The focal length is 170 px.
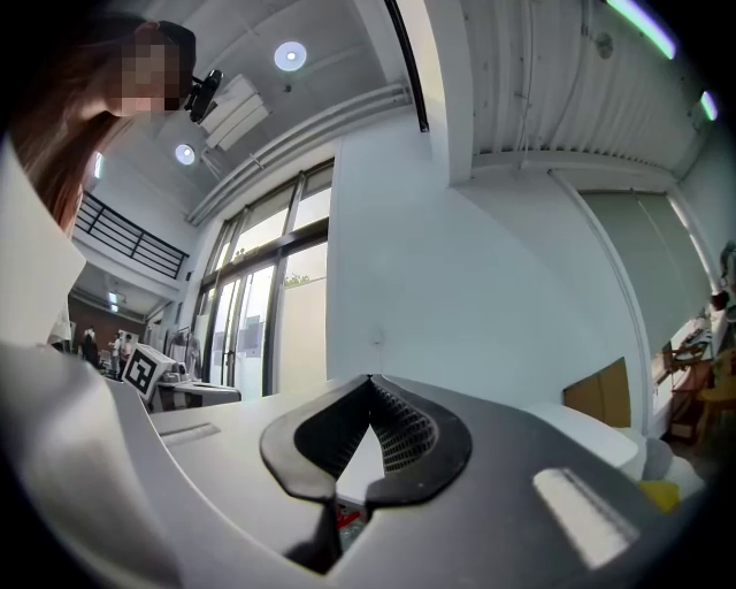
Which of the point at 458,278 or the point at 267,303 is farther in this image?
the point at 267,303

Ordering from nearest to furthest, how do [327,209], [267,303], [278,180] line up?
1. [267,303]
2. [327,209]
3. [278,180]

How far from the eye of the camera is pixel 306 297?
72.30 inches

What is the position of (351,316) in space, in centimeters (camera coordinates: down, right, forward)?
(18.9, -13.5, 120.3)

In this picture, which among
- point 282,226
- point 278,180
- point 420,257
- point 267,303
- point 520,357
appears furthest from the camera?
point 278,180

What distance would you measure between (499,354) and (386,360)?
0.66m

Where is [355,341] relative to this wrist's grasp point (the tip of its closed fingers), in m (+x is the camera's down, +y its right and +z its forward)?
(0.289, -0.091, 1.022)

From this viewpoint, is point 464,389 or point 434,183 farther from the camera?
point 434,183

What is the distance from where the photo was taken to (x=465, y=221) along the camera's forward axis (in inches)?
45.94

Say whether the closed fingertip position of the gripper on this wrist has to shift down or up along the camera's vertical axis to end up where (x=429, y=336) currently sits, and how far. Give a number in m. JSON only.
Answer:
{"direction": "down", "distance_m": 0.225}

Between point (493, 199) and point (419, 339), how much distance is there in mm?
1275

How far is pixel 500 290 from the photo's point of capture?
0.93 meters

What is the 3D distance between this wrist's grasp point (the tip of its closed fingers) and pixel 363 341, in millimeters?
1045

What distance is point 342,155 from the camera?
2188 mm

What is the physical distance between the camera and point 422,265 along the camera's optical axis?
45.78 inches

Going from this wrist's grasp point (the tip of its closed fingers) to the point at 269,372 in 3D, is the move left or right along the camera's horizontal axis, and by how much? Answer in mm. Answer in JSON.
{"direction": "left", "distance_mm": 1062}

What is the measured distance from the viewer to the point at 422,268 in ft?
3.79

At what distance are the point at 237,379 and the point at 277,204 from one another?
314.3 cm

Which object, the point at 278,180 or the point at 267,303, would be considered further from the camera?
the point at 278,180

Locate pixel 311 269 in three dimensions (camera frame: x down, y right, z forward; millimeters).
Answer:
(-240, -703, 1977)

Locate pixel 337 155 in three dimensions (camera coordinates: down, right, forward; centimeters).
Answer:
(-204.8, -50.3, 223.0)

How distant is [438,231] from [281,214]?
9.118 ft

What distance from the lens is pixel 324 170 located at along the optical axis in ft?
9.83

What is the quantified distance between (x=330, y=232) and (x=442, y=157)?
1.22m

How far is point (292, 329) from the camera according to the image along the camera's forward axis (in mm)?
1739

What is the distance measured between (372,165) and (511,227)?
1.67 meters

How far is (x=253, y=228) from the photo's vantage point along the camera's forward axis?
9.839ft
